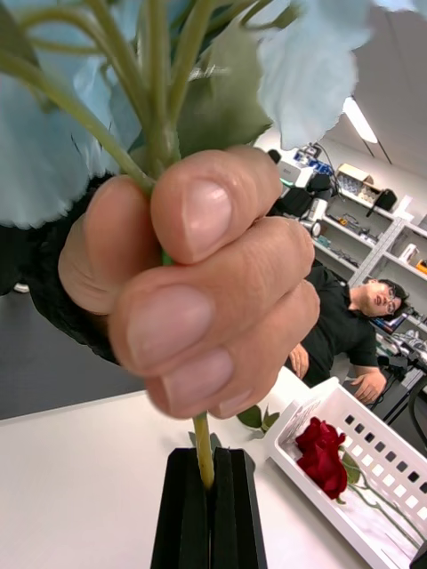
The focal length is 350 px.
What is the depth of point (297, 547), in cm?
47.2
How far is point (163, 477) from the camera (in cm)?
45.2
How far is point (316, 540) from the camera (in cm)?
49.9
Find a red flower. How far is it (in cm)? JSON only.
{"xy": [321, 456], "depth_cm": 57.4}
